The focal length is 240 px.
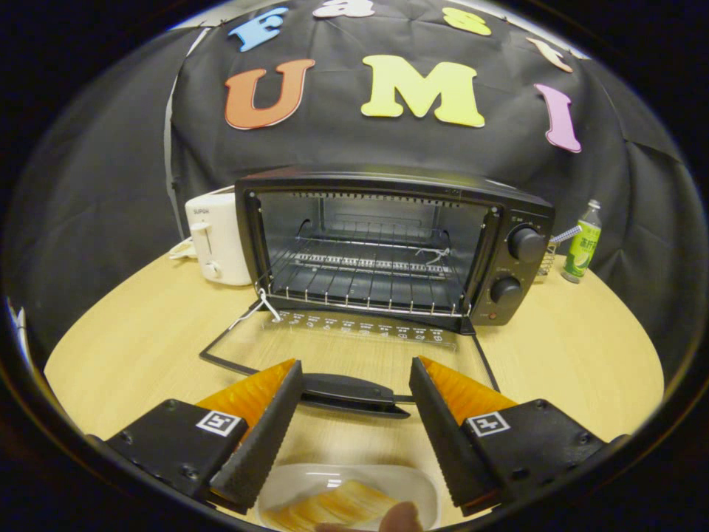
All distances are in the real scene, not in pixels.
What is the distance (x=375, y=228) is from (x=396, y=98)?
44.9cm

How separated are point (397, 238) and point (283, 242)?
216mm

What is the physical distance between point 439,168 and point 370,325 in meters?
0.507

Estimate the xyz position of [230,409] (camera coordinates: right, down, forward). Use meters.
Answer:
(-0.056, 0.073, 0.075)

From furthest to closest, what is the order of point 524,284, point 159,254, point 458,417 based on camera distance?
1. point 159,254
2. point 524,284
3. point 458,417

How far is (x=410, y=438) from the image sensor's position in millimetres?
141

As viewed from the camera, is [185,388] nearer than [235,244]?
Yes

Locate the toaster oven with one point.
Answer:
[391,247]

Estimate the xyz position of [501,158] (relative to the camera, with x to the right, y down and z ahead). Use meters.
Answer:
(0.409, -0.348, 0.502)

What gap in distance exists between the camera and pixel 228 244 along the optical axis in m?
0.307

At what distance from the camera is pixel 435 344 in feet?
0.825

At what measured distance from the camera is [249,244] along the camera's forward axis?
0.252 meters

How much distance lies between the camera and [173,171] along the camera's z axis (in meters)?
0.602

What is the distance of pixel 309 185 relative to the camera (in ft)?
0.688

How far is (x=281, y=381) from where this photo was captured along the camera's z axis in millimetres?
111

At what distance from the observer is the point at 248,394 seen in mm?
92

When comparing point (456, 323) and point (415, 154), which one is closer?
point (456, 323)

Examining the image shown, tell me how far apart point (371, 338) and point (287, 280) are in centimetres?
13.9
